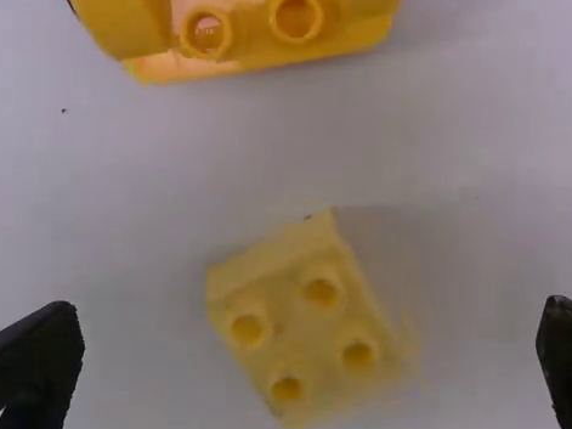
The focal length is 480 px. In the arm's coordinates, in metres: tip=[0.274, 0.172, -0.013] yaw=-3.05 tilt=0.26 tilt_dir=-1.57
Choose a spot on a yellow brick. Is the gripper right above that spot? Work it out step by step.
Yellow brick: pixel (296, 315)
Where the gripper would land: (308, 313)
Error right in the picture ≈ -0.002 m
Error up in the picture ≈ -0.001 m
Picture right, in the arm's axes = (cos(yaw), sin(yaw)) = (cos(-3.05), sin(-3.05)) = (-0.996, -0.091)
Picture up, in the arm's axes = (-sin(yaw), cos(yaw)) = (0.091, -0.996)
Move = error right * picture right + error up * picture up = -0.002 * (-0.996, -0.091) + (-0.001) * (0.091, -0.996) = (0.002, 0.001) m
Target = tip + move = (0.274, 0.172) + (0.002, 0.001) = (0.276, 0.173) m
Length of the move = sqrt(0.002^2 + 0.001^2) = 0.002 m
Lined up (within 0.02 m)? 0.002 < 0.02, so yes
